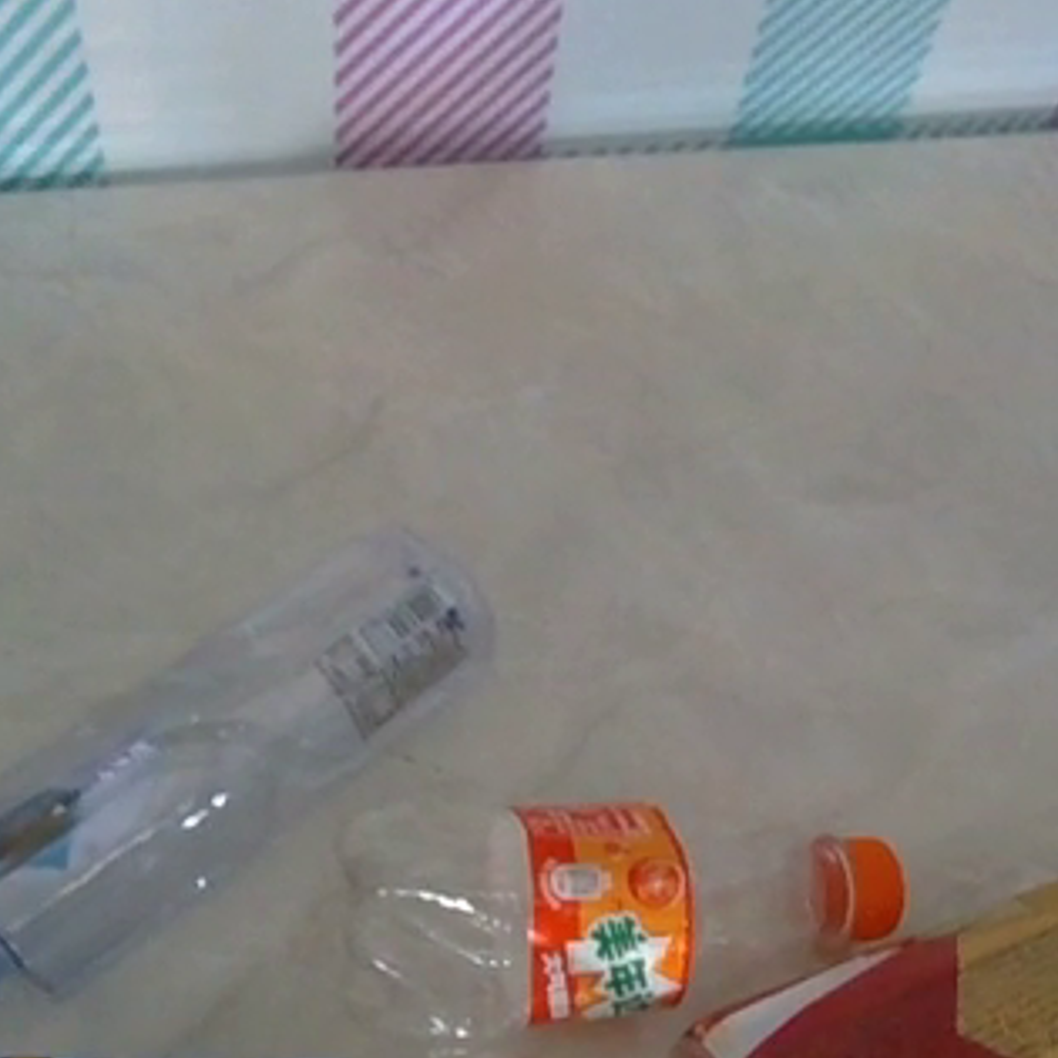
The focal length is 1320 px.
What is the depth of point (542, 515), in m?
0.452
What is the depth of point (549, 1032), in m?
0.353
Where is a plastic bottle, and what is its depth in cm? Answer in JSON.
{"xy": [122, 821], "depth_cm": 32.9}
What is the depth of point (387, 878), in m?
0.321
